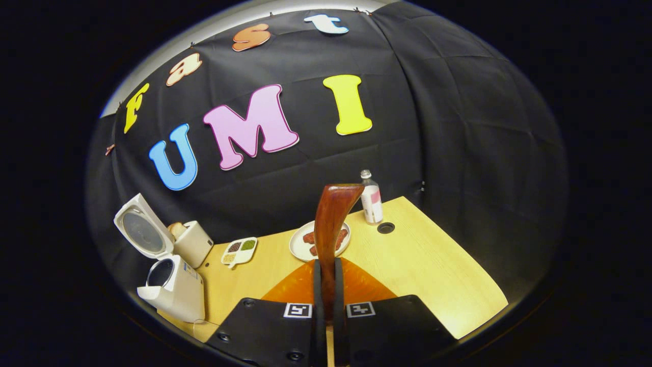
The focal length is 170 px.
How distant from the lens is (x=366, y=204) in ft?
1.52

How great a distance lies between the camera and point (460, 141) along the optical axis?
1.598 ft

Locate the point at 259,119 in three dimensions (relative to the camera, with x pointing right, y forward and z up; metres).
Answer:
(-0.267, 0.553, 0.305)

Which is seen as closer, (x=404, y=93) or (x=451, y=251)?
(x=451, y=251)

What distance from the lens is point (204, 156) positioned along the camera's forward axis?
0.56m

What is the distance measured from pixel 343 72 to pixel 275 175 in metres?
0.58

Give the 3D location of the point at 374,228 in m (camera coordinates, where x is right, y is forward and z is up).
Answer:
(0.147, 0.481, -0.142)

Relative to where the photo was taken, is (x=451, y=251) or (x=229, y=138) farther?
(x=229, y=138)

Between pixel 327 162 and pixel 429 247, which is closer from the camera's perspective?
pixel 429 247

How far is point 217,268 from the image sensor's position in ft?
1.45

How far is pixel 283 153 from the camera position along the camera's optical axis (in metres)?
0.62

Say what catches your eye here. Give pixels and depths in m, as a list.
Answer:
- spoon [331,219]: 0.106 m

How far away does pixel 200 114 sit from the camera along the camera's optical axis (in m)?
0.48

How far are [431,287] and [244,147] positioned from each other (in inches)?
30.68

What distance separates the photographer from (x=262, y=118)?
555 mm

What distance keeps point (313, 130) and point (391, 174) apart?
1.367 ft

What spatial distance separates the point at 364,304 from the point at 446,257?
357 mm

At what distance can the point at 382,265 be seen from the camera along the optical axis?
0.34 meters
